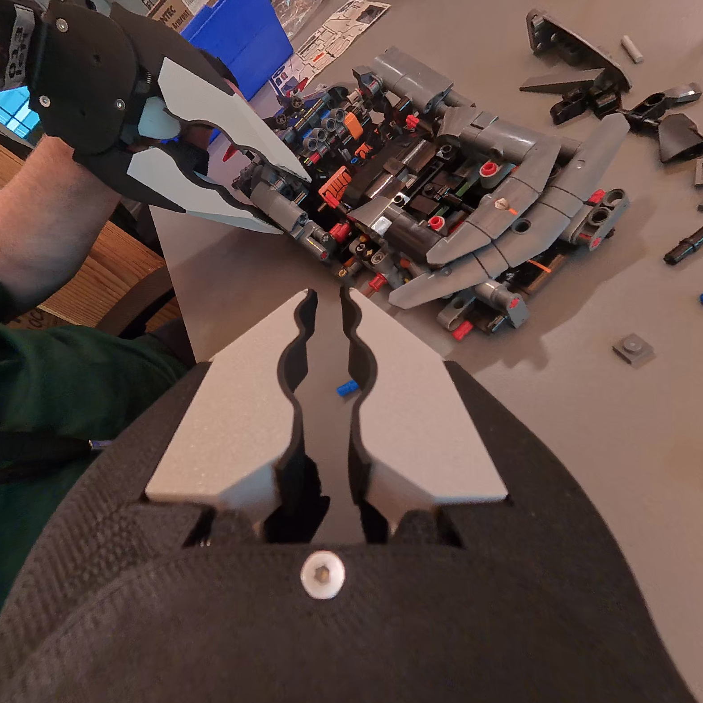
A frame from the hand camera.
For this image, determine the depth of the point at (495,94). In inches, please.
9.1in

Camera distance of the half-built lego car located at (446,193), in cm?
15.7cm

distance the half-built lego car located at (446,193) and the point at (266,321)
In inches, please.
4.0in

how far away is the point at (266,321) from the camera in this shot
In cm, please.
10.8cm

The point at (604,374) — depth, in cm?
13.6cm

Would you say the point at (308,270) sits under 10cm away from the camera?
no

